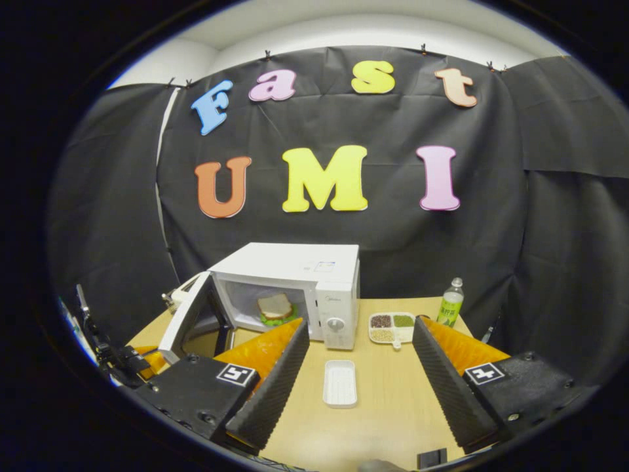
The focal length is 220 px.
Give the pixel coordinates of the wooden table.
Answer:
(384,406)

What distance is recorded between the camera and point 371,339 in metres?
0.520

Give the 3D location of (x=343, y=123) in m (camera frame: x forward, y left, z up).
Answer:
(0.747, -0.097, 0.530)

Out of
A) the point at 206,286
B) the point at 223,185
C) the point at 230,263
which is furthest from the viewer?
the point at 223,185

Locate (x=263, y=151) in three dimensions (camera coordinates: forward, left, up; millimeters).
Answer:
(831, 239, 412)

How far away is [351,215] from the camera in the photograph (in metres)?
0.832

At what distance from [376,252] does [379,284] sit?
16.8 centimetres

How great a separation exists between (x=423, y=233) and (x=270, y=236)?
0.650 meters

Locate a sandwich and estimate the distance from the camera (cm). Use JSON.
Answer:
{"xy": [274, 307], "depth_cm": 61.4}

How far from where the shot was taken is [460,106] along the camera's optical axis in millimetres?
562

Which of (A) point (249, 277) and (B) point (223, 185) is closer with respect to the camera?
(A) point (249, 277)

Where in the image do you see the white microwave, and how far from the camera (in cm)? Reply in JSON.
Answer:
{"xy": [299, 272], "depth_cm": 51.5}

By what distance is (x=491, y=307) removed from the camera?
0.733 metres

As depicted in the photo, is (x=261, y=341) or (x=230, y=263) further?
(x=230, y=263)

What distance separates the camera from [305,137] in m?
0.796

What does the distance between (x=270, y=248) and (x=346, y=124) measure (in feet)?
2.073

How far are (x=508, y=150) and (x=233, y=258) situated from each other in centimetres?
120.8

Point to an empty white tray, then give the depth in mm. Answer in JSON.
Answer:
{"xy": [340, 383], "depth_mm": 366}

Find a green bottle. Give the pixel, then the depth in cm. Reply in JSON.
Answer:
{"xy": [451, 305], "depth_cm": 45.0}

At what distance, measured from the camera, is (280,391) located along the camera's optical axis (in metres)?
0.074

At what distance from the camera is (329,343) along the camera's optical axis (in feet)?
1.569

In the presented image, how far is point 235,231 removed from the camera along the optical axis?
3.116 ft
